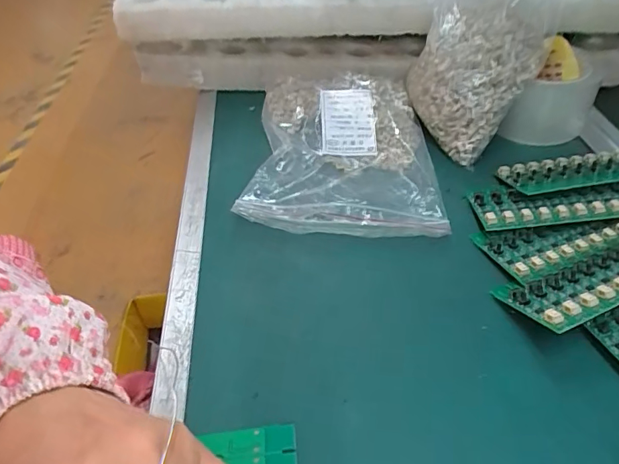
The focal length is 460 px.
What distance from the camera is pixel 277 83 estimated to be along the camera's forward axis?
519 mm

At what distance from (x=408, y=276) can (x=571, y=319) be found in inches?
4.11

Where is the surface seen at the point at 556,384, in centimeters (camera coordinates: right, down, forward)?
(14.3, 8.9, 25.9)

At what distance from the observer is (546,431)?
244 mm

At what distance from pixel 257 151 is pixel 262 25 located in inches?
4.68

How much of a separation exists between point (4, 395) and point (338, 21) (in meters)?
0.455

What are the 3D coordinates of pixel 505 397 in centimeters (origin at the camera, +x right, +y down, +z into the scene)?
(11.3, 9.6, 25.9)

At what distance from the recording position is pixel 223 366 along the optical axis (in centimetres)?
28.1

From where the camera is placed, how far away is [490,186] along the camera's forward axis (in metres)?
0.390

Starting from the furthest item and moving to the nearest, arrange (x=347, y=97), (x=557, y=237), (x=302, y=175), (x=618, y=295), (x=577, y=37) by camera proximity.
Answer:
(x=577, y=37), (x=347, y=97), (x=302, y=175), (x=557, y=237), (x=618, y=295)

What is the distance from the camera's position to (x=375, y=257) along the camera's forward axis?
0.335m

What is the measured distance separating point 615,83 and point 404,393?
0.455 metres

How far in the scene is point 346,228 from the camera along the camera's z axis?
35.5 centimetres

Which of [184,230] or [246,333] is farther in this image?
[184,230]

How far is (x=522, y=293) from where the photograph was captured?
29.2cm

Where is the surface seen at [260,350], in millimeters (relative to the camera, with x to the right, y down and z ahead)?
(-30, 74, 288)

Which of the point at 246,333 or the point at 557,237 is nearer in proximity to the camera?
the point at 246,333

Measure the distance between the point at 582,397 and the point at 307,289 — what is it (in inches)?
7.02

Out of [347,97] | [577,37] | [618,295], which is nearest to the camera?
[618,295]

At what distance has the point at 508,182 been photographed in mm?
385

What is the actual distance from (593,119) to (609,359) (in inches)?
11.21

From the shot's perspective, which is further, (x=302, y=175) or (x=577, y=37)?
(x=577, y=37)

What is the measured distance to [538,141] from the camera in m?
0.443
